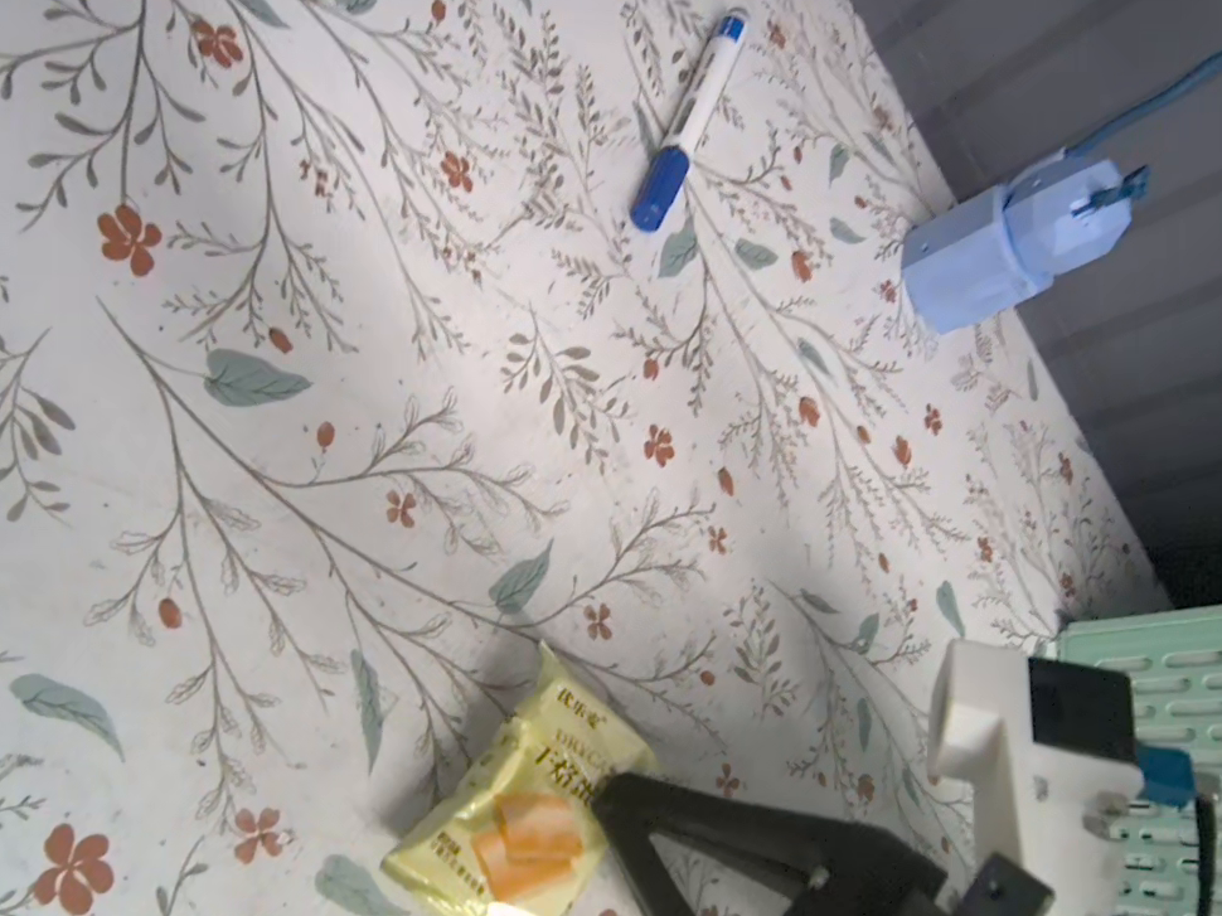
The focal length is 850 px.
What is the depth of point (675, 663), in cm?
33.4
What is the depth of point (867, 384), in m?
0.445
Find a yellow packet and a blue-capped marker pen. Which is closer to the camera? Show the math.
Yellow packet: at (498, 857), depth ≈ 25.2 cm
Blue-capped marker pen: at (665, 175), depth ≈ 36.7 cm
Comparison: 25.2 < 36.7
Closer: yellow packet
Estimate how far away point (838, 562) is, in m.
0.403
